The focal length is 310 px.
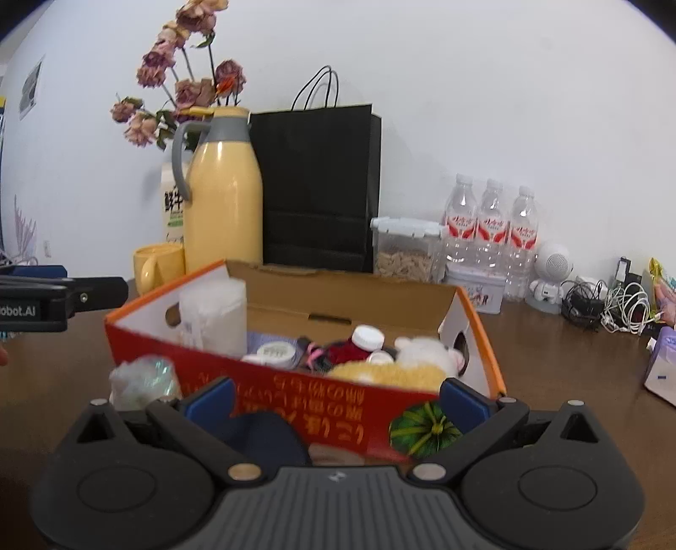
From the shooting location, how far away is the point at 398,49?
47.8 centimetres

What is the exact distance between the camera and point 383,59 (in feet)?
1.628

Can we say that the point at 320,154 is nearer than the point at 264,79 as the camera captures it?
Yes

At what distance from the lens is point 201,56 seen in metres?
0.578

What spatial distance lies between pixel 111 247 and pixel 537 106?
4.250 ft

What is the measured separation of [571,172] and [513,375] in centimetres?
46.9

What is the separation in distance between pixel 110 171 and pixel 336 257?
883 millimetres

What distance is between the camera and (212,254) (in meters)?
0.461

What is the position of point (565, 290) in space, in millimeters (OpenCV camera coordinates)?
(456, -31, 516)

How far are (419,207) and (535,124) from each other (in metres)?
0.315

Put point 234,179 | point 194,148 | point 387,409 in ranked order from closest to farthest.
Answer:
point 387,409 < point 234,179 < point 194,148

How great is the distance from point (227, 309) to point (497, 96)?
24.31 inches

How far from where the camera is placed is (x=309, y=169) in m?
0.522

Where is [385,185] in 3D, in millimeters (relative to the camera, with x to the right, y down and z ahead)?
(93, -241, 597)

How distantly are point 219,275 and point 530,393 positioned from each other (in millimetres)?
416

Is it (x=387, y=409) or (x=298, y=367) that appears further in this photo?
(x=298, y=367)

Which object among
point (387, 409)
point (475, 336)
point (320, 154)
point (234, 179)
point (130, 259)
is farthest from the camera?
point (130, 259)

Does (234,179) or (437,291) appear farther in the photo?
(234,179)

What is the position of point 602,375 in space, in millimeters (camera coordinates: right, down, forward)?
(353, 93, 304)

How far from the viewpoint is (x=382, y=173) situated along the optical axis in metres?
0.590

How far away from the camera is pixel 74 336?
325mm

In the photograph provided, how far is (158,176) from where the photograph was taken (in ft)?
2.426

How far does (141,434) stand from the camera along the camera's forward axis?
0.073 m
